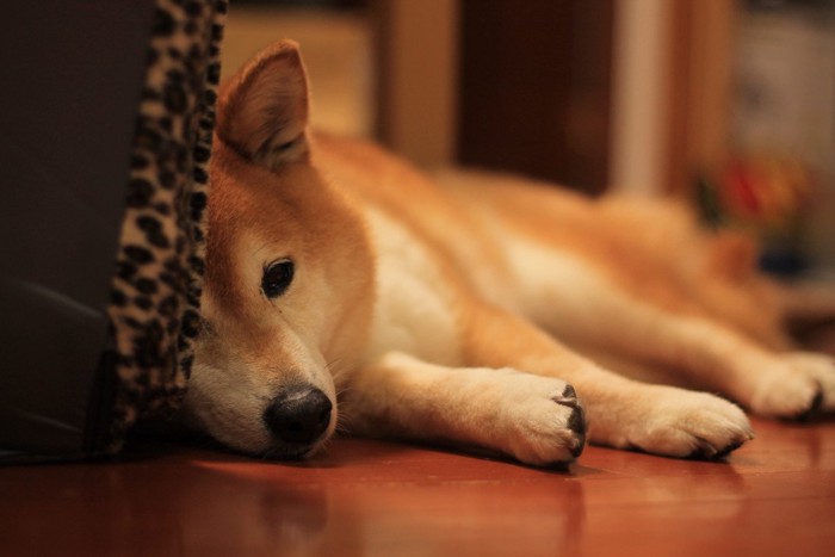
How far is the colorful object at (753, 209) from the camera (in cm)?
165.8
